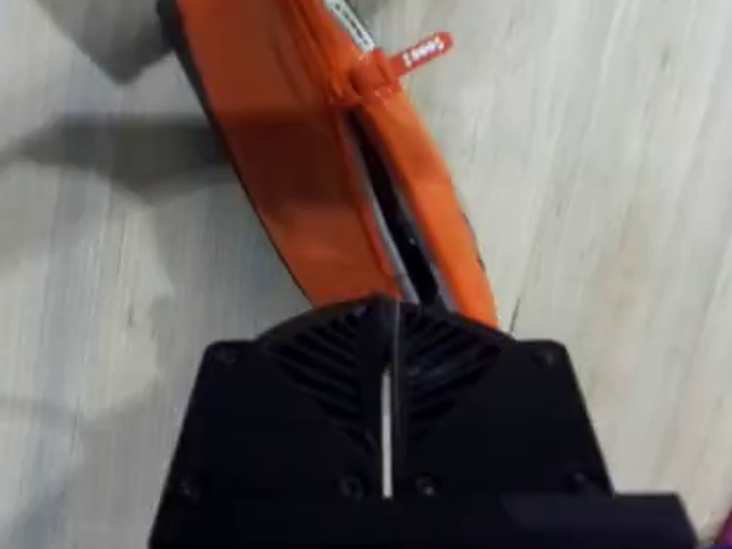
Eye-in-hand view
### Not the pixel distance, the real one: how far is the spot at column 242, row 192 from the spot at column 663, row 361?
1. 0.288 metres 2. 0.584 metres
1

### Not the pixel distance, the real one: how far is the spot at column 153, row 105 from the spot at column 201, row 231?
1. 0.064 metres 2. 0.121 metres
1

### Not the pixel distance, the real one: how far is the spot at column 185, row 208 from the spot at column 475, row 219?
1. 0.822 metres 2. 0.471 metres 3. 0.155 metres 4. 0.270 metres
3

### Estimate the camera's range to the spot at column 201, row 231.
1. 1.053 metres 2. 0.182 metres 3. 0.327 metres 4. 0.587 metres
3

